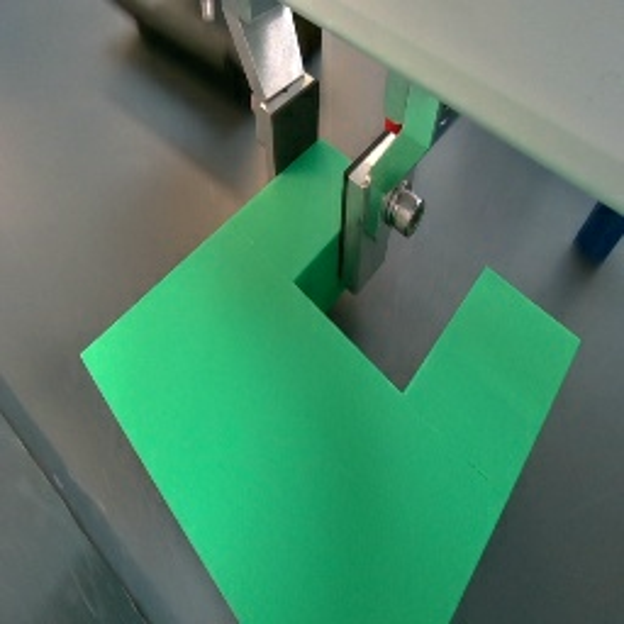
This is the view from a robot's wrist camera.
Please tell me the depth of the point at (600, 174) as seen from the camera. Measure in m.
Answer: 0.059 m
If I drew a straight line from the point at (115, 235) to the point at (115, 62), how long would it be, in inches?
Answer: 4.8 in
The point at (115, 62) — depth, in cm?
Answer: 25.3 cm
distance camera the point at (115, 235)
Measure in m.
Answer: 0.187 m
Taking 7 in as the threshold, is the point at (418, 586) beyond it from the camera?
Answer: No
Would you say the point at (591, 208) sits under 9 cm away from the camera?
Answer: No
